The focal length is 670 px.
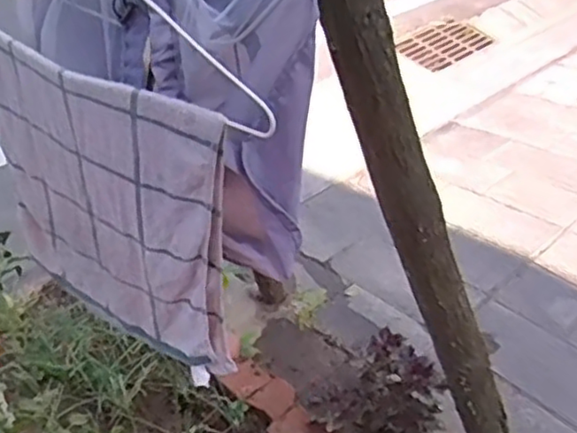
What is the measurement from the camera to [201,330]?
27.18 inches

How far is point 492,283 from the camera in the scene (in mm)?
2070

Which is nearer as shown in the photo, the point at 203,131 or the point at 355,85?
the point at 203,131

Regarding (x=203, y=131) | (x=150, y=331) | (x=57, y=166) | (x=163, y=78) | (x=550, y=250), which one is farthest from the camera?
(x=550, y=250)

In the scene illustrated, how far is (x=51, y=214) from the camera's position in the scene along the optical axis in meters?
0.74

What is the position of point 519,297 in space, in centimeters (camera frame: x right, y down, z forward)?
(69.4, 24.0, 203.0)

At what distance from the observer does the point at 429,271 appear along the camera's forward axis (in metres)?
1.02

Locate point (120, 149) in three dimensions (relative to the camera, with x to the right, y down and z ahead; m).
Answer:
(-0.149, -0.060, 0.593)

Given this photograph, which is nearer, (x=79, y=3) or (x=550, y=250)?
(x=79, y=3)

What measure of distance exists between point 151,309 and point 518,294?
5.156 feet

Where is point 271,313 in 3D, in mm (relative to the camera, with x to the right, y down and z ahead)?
(-51, 282, 2000)

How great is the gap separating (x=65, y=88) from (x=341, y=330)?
143.3 centimetres

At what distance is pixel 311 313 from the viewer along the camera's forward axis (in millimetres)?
1945

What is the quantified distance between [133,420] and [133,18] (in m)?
1.20

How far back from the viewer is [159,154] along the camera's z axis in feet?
1.88

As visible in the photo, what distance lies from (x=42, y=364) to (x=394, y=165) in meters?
1.14

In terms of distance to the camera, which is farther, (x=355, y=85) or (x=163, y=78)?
(x=355, y=85)

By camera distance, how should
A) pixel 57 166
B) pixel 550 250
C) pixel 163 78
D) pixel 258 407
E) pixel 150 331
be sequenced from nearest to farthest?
pixel 163 78 < pixel 57 166 < pixel 150 331 < pixel 258 407 < pixel 550 250

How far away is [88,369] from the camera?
1639 millimetres

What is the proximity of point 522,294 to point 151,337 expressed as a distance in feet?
5.10

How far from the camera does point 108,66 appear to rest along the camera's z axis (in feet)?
2.05

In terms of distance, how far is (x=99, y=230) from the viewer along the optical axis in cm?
69.1

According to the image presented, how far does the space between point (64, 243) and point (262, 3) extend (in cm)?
37.1
